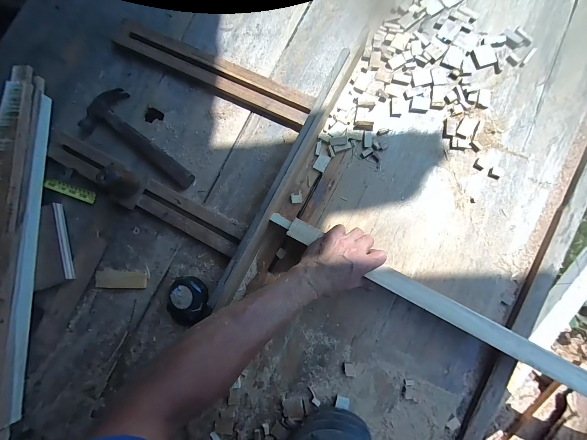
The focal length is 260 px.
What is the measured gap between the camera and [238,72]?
0.515 m

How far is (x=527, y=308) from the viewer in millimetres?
430

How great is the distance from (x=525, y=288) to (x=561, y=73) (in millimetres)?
401

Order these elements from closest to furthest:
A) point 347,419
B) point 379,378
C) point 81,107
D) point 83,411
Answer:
point 347,419 → point 379,378 → point 83,411 → point 81,107

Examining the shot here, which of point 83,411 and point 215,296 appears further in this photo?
point 83,411

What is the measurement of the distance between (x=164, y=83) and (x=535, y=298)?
0.800 meters

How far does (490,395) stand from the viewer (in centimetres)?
41.2

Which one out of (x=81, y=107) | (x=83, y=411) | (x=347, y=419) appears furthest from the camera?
(x=81, y=107)

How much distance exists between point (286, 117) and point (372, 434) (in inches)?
22.15

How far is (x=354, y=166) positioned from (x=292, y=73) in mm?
228

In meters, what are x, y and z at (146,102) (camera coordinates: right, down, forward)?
(-0.308, -0.247, 0.549)

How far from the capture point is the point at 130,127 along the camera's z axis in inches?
20.93

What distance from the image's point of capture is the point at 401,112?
1.601 ft

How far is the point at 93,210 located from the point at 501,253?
76.0 cm

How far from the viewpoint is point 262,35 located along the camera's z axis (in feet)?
1.783

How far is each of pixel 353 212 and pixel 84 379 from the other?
1.931ft

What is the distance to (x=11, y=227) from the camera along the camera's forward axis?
467mm

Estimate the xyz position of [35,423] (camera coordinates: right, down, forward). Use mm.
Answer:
(-482, 380, 489)

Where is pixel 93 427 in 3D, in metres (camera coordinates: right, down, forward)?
(-0.361, 0.374, 0.471)

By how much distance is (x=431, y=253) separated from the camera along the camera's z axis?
0.448 meters

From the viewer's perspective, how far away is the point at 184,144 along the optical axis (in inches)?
20.74

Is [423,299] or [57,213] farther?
[57,213]
